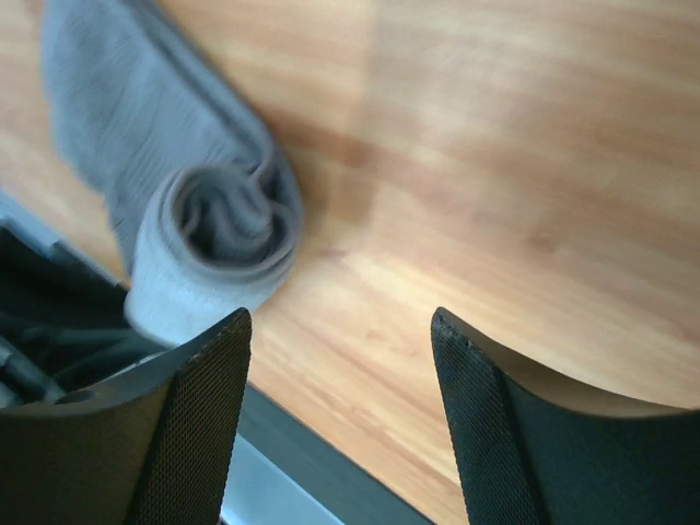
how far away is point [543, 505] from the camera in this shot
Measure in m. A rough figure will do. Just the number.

0.07

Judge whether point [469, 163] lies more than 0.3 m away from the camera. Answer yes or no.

no

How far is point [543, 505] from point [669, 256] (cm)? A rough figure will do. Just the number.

10

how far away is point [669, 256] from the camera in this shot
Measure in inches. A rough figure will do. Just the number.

5

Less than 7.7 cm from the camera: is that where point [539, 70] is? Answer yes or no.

no

